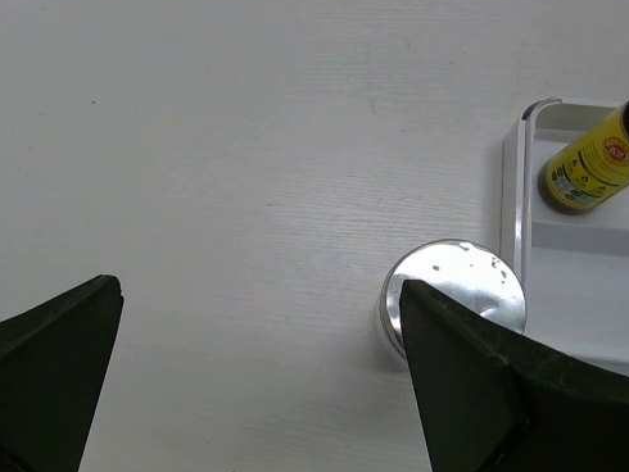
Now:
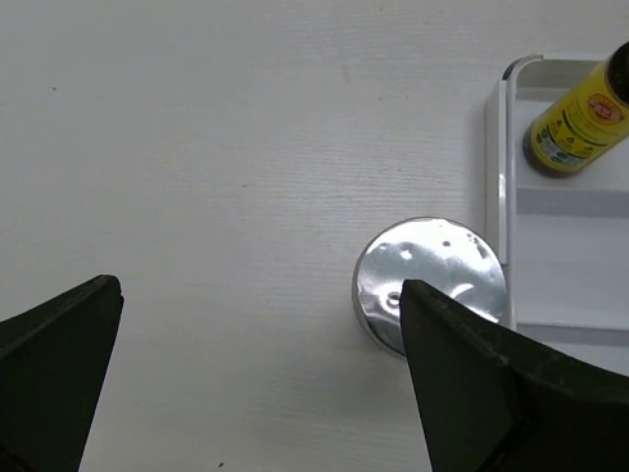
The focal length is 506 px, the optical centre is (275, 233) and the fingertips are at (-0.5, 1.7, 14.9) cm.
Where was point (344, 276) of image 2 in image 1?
[362, 296]
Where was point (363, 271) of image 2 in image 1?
[393, 286]
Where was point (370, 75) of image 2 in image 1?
[395, 107]
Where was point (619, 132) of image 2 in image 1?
out of view
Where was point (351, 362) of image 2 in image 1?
[364, 380]
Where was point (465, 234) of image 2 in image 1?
[489, 257]
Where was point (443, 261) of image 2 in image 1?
[468, 282]
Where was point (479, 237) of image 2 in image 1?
[502, 261]
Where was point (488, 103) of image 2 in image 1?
[506, 140]
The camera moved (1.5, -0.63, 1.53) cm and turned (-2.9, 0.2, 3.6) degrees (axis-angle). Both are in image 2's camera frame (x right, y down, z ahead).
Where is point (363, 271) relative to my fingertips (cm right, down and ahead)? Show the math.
In image 1: (393, 286)
Lens distortion: small
With the camera's turn undone = (393, 286) rotated by (2.9, -0.2, -3.6) degrees = (393, 253)
Disparity in x = 393 - 363 = 30 px
Pixels from centre = 393 - 275 = 118 px
Depth = (focal length * move right - pixels from centre * move ahead) / disparity = (506 * 1.5 - 118 * 1.53) / 30 = (759 - 180.54) / 30 = 578.46 / 30 = 19.3 cm
Right of the camera = (x - centre x) * depth / focal length = (363 - 275) * 19.3 / 506 = 3.4 cm
Down from the camera = (y - centre y) * depth / focal length = (271 - 233) * 19.3 / 506 = 1.4 cm
From the fingertips = (right, down, depth) - fingertips = (3.4, 1.4, 19.3) - (-0.5, 1.7, 14.9) = (3.9, -0.3, 4.4) cm
Between the fingers? no
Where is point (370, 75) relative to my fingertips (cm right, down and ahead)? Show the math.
In image 1: (395, 107)
Lens distortion: small
With the camera's turn undone = (395, 107) rotated by (2.9, -0.2, -3.6) degrees = (386, 72)
Disparity in x = 386 - 370 = 16 px
Pixels from centre = 386 - 275 = 111 px
Depth = (focal length * move right - pixels from centre * move ahead) / disparity = (506 * 1.5 - 111 * 1.53) / 16 = (759 - 169.83) / 16 = 589.17 / 16 = 36.8 cm
Right of the camera = (x - centre x) * depth / focal length = (370 - 275) * 36.8 / 506 = 6.9 cm
Down from the camera = (y - centre y) * depth / focal length = (75 - 233) * 36.8 / 506 = -11.5 cm
From the fingertips = (right, down, depth) - fingertips = (6.9, -11.5, 36.8) - (-0.5, 1.7, 14.9) = (7.4, -13.2, 21.9) cm
Between the fingers? no
